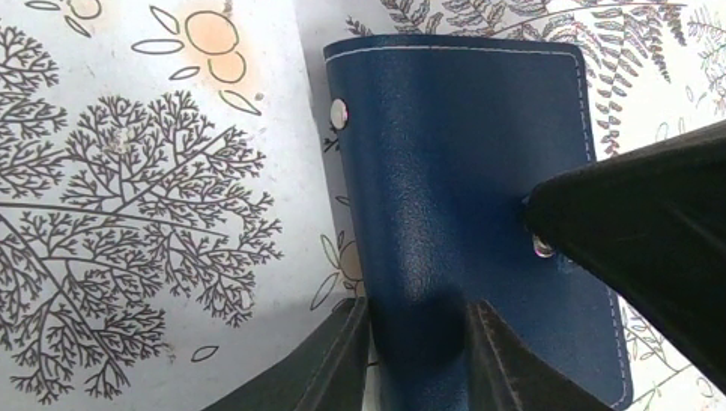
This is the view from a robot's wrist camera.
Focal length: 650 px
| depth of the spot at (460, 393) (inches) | 6 |
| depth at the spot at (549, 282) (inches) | 6 |
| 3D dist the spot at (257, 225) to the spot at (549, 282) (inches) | 3 |
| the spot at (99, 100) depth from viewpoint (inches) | 5 |
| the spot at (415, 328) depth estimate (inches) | 6 |
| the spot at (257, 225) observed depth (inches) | 6 |
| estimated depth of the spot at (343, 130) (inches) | 6 |
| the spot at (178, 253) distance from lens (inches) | 5 |
